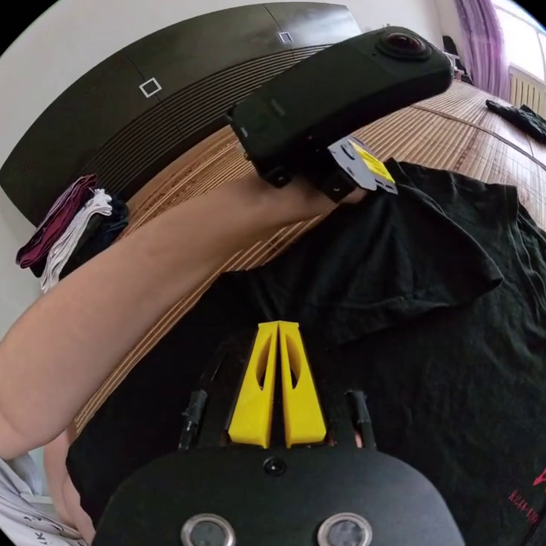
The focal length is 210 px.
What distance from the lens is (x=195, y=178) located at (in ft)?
2.312

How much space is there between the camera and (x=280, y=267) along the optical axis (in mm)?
334

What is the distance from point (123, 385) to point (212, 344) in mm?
231

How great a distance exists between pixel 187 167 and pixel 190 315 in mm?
768

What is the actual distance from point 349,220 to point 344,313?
6.62 inches

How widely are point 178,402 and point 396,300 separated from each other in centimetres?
34.7

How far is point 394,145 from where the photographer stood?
443mm

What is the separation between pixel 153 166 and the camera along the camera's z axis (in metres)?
1.190

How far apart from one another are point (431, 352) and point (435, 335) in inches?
0.84

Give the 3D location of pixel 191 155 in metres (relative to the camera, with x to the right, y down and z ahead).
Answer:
(-0.413, -0.611, 0.950)

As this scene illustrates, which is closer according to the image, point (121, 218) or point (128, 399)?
point (128, 399)

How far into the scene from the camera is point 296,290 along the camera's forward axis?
0.986 ft

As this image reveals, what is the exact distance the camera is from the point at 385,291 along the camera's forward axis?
0.254 metres

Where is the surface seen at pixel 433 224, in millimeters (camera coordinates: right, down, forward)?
(260, -88, 281)

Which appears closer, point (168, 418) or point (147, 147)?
point (168, 418)

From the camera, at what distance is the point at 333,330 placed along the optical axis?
0.820 ft

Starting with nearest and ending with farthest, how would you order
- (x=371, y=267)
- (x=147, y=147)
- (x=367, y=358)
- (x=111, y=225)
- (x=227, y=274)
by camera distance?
(x=367, y=358)
(x=371, y=267)
(x=227, y=274)
(x=111, y=225)
(x=147, y=147)

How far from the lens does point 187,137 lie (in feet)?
3.991

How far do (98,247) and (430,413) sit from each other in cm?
110.3

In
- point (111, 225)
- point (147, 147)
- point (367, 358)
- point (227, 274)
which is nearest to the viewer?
point (367, 358)

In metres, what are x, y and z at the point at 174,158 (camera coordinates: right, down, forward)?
(-0.663, -0.795, 1.238)

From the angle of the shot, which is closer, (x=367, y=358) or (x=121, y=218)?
(x=367, y=358)

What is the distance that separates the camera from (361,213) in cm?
33.9
